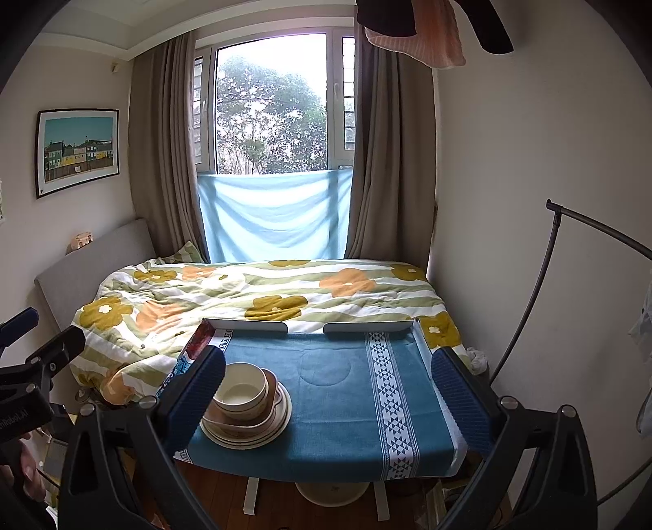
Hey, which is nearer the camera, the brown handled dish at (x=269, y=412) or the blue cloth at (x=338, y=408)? The brown handled dish.
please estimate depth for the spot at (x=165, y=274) 122.3cm.
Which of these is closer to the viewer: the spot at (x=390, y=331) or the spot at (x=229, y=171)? The spot at (x=390, y=331).
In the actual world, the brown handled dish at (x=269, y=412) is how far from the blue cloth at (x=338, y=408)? 13.4cm.
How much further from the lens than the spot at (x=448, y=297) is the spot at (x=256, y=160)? 20.8cm.
